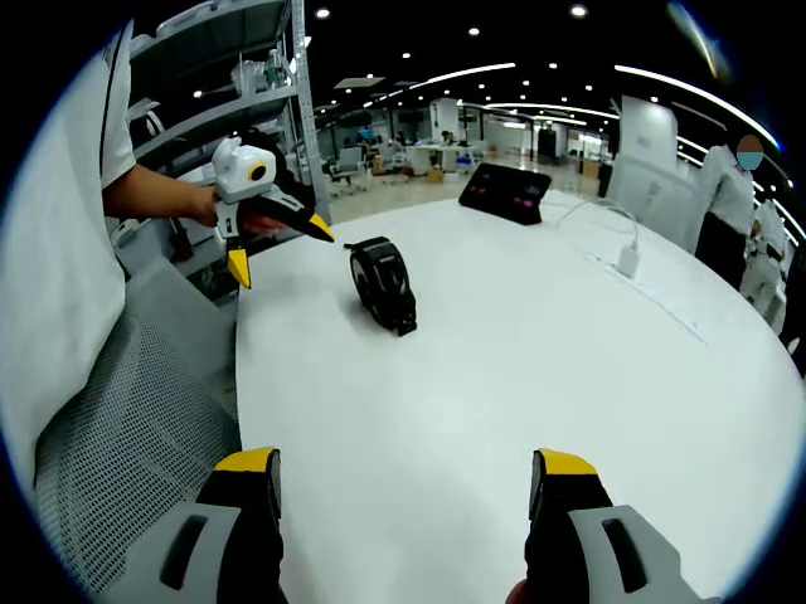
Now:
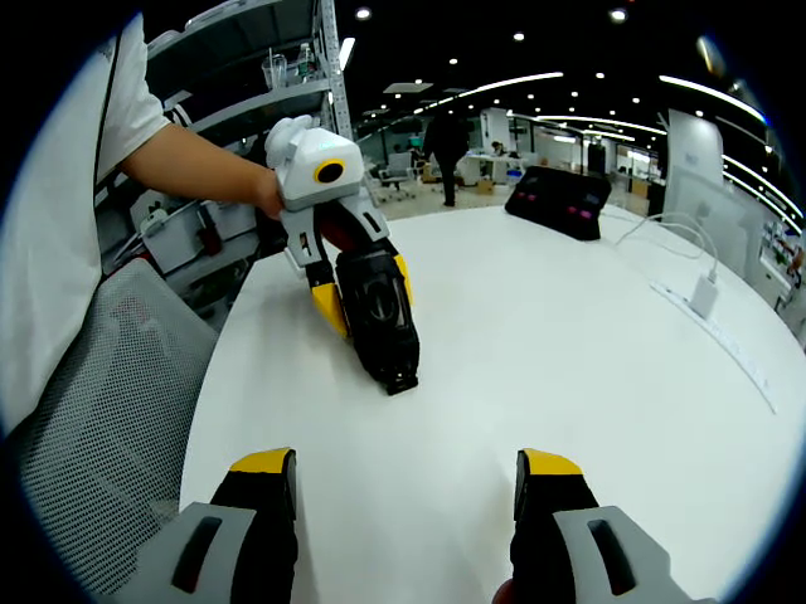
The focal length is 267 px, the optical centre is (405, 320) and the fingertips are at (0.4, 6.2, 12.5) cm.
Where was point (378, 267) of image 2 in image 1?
[387, 252]
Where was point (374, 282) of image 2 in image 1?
[387, 260]
